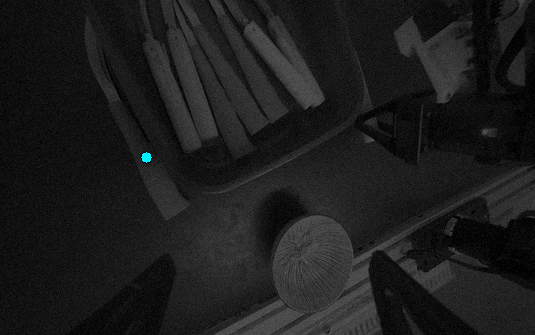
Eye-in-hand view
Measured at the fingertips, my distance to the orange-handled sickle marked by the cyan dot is 20 centimeters.
